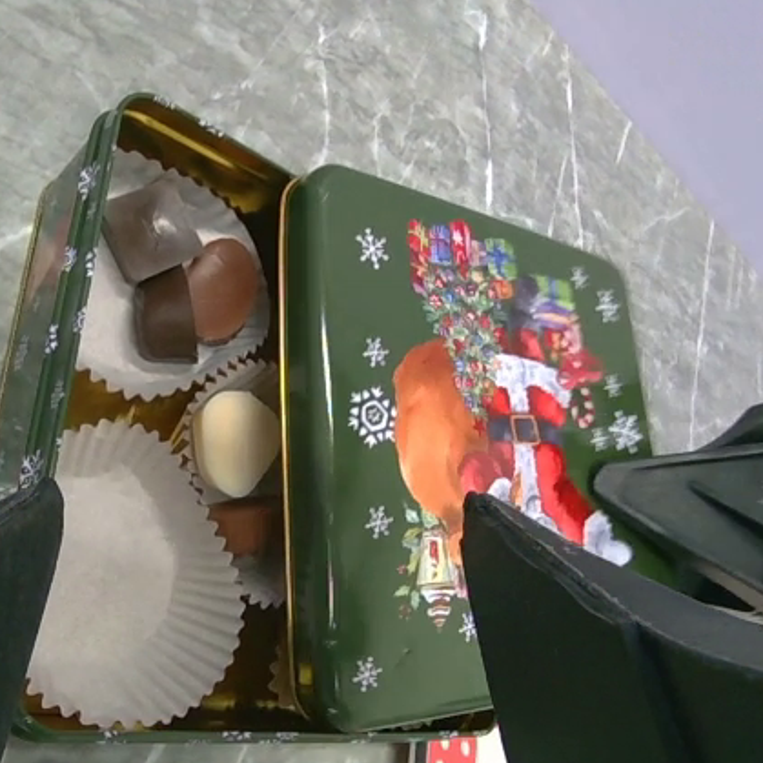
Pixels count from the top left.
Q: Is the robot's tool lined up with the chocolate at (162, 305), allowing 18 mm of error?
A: Nope.
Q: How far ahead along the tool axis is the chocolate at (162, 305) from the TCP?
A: Roughly 89 mm.
